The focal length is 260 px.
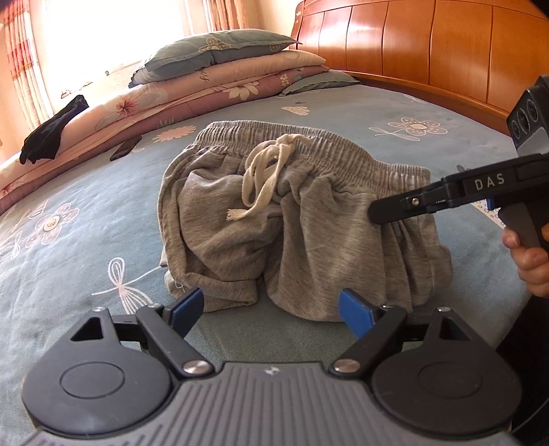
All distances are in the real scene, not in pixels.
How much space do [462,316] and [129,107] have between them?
42.52 inches

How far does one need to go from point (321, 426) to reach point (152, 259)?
12.19 inches

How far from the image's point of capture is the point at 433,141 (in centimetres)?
47.5

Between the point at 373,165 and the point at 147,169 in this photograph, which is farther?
the point at 147,169

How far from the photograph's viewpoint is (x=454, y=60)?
569 millimetres

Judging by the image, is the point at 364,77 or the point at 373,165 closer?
the point at 373,165

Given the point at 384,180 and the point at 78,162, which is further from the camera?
the point at 78,162

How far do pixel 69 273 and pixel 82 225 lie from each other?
0.142 meters

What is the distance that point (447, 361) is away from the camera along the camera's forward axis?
0.053 m

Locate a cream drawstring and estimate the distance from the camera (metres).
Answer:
[264,181], 0.213 metres

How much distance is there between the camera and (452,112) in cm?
65.1

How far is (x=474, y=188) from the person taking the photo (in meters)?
0.118

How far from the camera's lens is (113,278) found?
0.282 metres

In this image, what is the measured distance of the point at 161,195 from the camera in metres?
0.232

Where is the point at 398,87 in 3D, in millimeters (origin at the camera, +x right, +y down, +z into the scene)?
(532, -604, 855)

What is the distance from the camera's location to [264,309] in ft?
0.758

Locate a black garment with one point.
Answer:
[51,137]

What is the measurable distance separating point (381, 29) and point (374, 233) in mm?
1167

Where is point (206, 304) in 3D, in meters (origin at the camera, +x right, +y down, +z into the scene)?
(-0.062, 0.068, 0.231)

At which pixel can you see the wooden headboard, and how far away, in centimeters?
(428, 45), 63.1 centimeters

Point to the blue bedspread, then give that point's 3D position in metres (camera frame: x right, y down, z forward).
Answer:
(85, 213), at (-0.392, -0.040, 0.436)
